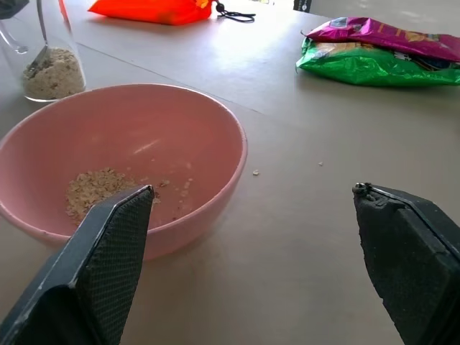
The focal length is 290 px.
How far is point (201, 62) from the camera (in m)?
0.372
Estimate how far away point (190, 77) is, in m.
0.340
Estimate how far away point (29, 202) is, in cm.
14.9
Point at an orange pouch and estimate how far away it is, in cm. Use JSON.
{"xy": [173, 12], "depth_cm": 48.5}
